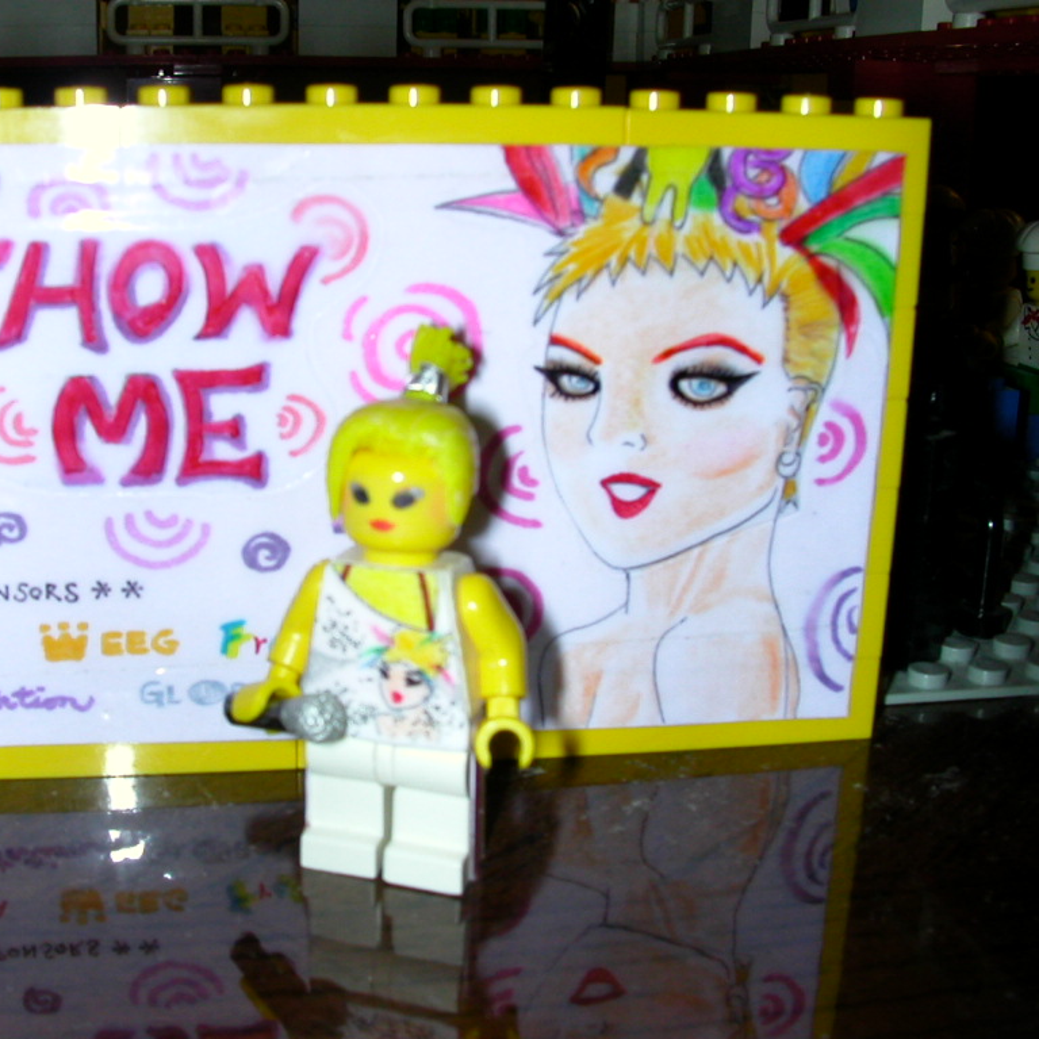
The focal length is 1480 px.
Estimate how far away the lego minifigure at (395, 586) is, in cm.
13.1
